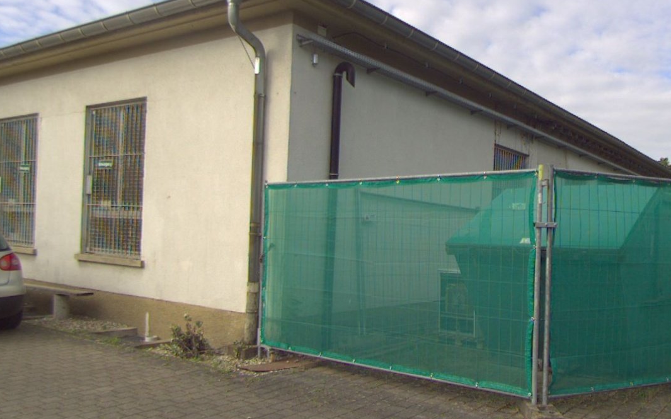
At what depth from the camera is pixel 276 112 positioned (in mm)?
7359

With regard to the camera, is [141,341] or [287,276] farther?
[141,341]

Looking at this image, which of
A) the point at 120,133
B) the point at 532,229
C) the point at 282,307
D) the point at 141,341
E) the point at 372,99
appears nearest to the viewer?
the point at 532,229

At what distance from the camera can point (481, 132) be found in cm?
1102

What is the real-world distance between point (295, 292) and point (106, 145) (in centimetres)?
466

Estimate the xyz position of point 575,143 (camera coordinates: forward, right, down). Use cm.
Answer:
(1429, 567, -150)

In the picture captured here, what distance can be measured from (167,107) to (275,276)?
2989 millimetres

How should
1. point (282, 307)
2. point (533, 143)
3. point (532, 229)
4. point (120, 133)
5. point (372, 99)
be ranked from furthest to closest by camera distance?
point (533, 143) → point (120, 133) → point (372, 99) → point (282, 307) → point (532, 229)

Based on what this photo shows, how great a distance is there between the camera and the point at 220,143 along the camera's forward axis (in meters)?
7.99

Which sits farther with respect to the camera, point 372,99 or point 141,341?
point 372,99

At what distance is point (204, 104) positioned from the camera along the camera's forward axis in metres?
8.23

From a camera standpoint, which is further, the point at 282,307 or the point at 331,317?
the point at 331,317

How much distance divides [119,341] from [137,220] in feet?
7.27

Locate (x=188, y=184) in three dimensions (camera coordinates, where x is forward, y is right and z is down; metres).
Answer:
(8.36, -1.91, -0.31)

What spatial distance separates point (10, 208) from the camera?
1179 centimetres

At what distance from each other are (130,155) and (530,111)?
764cm

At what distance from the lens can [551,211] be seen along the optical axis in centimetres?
507

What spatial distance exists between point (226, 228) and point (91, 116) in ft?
12.3

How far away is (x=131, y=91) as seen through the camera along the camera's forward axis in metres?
9.33

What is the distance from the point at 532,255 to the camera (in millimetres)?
4895

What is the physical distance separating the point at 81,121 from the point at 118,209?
1607 millimetres

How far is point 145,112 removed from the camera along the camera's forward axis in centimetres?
901

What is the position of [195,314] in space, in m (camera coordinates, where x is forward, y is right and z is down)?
(7.58, -1.66, 1.22)
